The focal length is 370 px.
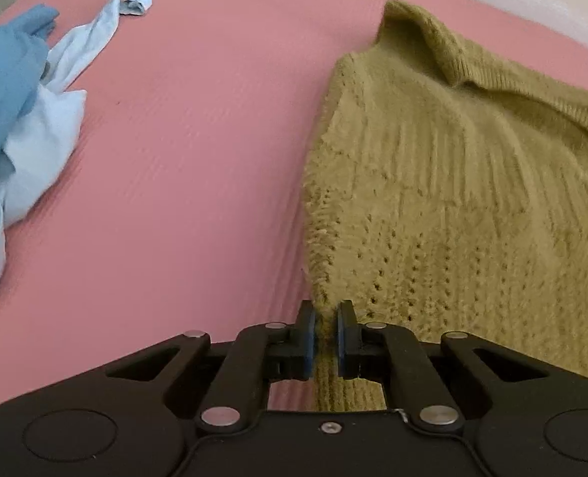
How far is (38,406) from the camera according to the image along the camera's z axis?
58 mm

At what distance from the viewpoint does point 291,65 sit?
33.7 cm

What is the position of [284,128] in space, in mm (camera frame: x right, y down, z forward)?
(-8, -86, 288)

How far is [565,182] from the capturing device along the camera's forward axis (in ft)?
0.820

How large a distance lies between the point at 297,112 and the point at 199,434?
0.277m

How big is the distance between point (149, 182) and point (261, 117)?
0.104 meters

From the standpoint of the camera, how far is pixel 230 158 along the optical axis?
0.269 m

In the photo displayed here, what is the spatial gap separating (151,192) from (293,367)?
0.194m

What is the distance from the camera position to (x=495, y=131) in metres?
0.279

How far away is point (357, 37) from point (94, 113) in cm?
29.0

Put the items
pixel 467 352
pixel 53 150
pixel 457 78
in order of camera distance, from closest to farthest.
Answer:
pixel 467 352, pixel 53 150, pixel 457 78

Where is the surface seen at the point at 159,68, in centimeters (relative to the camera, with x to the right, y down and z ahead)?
(-14.0, -16.9, 33.5)

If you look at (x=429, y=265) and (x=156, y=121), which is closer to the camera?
(x=429, y=265)

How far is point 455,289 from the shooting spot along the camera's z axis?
19.9cm

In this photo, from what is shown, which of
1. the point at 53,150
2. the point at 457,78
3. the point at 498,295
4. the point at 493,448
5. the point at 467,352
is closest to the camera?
the point at 493,448

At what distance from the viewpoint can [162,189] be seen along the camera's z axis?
0.830 ft

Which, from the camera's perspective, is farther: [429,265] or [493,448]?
[429,265]

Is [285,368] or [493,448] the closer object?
[493,448]

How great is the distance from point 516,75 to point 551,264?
223 mm

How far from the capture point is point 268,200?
9.82 inches

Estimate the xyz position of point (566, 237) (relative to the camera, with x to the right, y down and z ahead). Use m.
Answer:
(0.196, 0.001, 0.220)

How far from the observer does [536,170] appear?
10.03 inches
